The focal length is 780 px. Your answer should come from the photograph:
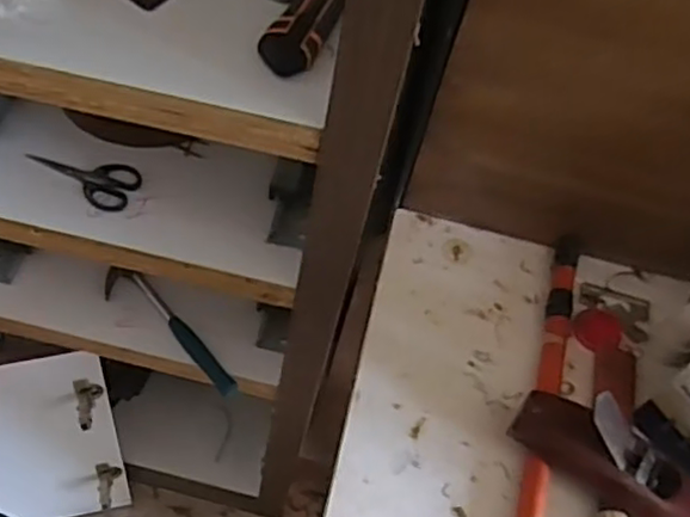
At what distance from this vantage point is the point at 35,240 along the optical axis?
0.82 metres

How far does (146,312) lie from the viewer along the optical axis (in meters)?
1.02

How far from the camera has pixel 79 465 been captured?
1220 mm

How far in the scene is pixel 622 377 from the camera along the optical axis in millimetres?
732

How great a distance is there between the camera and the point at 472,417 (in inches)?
26.78

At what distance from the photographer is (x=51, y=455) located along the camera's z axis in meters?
1.19

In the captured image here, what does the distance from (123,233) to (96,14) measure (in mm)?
223

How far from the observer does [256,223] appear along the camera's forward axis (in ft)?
2.75

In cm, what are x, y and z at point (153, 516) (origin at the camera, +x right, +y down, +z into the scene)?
(-34.4, 46.3, 132.1)

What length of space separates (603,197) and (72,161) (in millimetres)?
538

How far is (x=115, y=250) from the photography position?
0.81m

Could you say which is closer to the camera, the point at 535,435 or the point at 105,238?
the point at 535,435

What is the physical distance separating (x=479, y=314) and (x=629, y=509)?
213mm

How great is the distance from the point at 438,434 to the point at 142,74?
39.2cm

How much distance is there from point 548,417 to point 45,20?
0.53 m

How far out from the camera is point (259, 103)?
65.9 centimetres

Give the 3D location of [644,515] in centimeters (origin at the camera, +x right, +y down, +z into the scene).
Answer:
(23.0, 20.2, 62.2)

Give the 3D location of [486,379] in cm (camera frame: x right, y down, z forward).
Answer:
(12.3, 10.9, 70.7)

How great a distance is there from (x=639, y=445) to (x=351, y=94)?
350 millimetres
